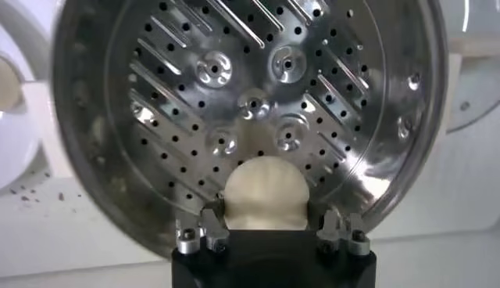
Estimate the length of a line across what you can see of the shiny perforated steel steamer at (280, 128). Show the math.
Physical size ≈ 29.6 cm
Edges: (61, 128), (437, 128)
Size in pixels = 437 − 61 = 376 px
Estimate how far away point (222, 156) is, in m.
0.28
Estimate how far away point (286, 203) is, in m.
0.22
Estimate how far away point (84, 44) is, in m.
0.19
